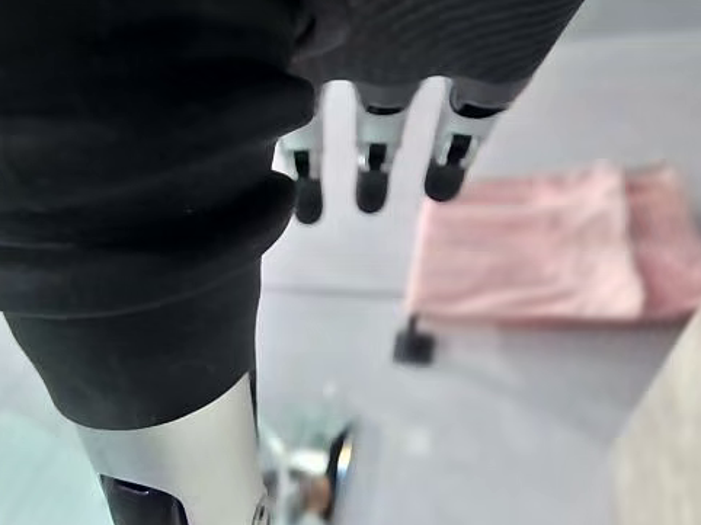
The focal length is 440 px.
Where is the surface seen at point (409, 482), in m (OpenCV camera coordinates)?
(0.070, 0.263, 0.538)

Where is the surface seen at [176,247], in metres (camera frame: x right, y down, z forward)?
(-0.022, -0.002, 0.054)

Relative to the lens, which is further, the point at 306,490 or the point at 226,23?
the point at 306,490

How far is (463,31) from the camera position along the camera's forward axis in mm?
68

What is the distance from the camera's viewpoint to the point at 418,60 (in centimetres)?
7.5

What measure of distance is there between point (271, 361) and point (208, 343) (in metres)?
0.64

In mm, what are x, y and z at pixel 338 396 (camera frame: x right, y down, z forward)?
(-18, 189, 627)

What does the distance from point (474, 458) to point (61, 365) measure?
0.56 metres

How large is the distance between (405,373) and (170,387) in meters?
0.59

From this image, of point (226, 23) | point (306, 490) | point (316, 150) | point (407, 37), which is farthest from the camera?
point (306, 490)

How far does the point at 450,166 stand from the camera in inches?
6.46

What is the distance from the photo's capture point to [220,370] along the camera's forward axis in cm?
7.1

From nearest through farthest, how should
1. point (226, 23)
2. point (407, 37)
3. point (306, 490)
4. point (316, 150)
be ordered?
point (226, 23) → point (407, 37) → point (316, 150) → point (306, 490)

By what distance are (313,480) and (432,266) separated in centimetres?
32.7

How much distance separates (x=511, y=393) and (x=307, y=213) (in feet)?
1.67

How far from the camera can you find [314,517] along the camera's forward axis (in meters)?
0.53

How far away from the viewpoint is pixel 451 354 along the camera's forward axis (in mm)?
634

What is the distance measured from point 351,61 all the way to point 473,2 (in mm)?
22

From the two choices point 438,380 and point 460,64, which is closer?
point 460,64

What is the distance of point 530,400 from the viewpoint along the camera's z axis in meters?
0.57

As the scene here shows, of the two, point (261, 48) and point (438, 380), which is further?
point (438, 380)

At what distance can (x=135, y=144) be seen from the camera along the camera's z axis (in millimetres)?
46

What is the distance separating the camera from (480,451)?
0.54 meters
